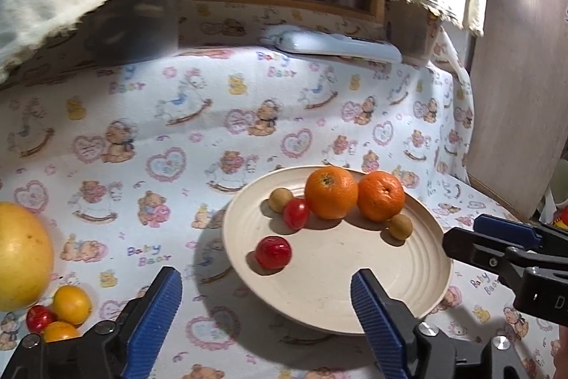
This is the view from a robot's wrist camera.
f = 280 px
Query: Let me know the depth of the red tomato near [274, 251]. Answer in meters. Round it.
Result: 0.20 meters
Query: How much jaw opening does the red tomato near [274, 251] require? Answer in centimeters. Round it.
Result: 3 centimeters
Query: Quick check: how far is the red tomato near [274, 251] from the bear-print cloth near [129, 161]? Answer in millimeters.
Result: 139 millimeters
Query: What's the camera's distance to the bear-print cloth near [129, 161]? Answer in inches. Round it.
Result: 8 inches
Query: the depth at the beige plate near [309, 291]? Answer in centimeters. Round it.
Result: 19 centimeters
